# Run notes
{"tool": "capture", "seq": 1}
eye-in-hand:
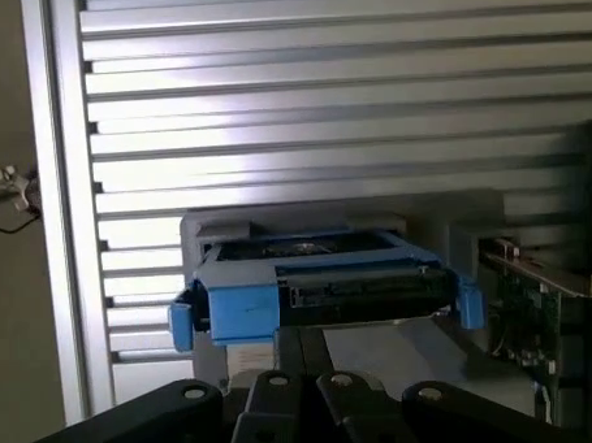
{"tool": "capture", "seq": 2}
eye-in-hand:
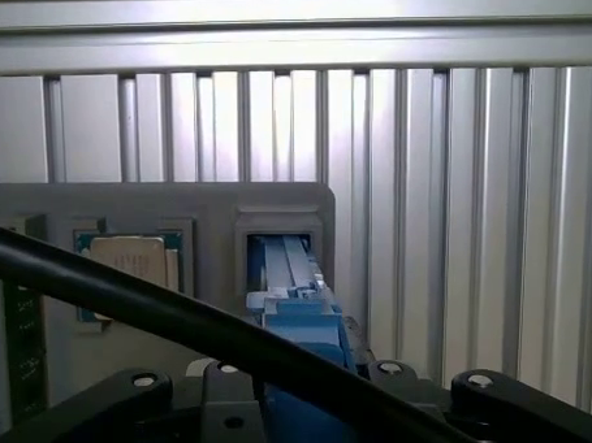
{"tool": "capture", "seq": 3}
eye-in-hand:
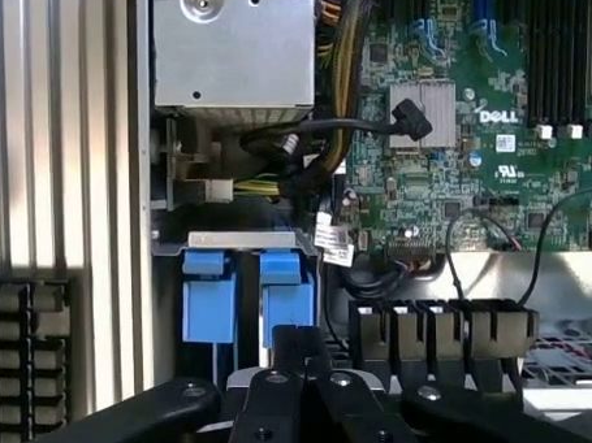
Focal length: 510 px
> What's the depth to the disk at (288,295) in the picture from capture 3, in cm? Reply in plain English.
I'd say 22 centimetres.
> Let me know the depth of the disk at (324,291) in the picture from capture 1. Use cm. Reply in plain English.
I'd say 20 centimetres.
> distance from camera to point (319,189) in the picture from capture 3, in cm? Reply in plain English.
31 centimetres or so.
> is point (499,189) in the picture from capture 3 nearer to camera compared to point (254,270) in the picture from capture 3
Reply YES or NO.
NO
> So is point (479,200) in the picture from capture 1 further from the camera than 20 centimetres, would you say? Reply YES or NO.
YES
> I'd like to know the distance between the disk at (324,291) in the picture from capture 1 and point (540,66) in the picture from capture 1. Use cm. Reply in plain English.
Around 25 centimetres.
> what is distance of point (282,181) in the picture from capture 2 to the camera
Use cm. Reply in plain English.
Roughly 26 centimetres from the viewpoint.
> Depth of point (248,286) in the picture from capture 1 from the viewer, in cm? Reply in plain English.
Looks like 19 centimetres.
